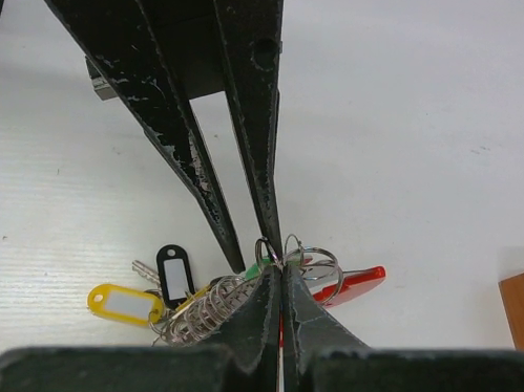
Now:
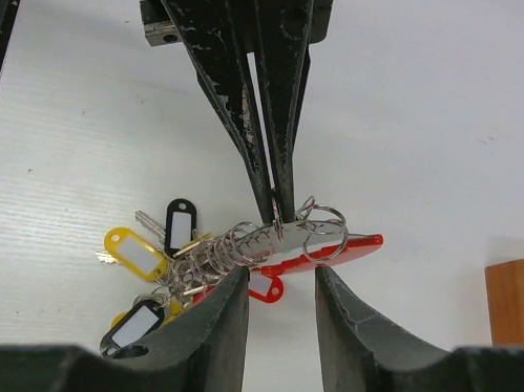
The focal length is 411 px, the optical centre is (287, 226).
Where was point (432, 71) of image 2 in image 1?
[412, 88]
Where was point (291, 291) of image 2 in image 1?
hidden
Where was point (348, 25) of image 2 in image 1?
[322, 54]
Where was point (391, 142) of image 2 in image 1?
[381, 163]
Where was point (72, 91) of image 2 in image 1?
[45, 151]
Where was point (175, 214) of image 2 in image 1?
[166, 262]
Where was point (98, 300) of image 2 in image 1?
hidden
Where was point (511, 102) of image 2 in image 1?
[498, 109]
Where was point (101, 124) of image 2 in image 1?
[77, 180]
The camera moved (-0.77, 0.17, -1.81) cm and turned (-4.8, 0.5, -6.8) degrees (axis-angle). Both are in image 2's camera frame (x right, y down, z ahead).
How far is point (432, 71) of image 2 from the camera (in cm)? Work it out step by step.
Same point in image 1: (412, 88)
Lens distortion: small
Corrected for the turn = (412, 88) rotated by (4.8, -0.5, 6.8) degrees = (430, 65)
Disparity in y = 65 − 71 = -6 px, too small to triangulate
Estimated depth ≈ 44.1 cm
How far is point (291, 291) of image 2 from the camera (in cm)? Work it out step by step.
Same point in image 1: hidden, so can't triangulate
Estimated depth ≈ 32.3 cm
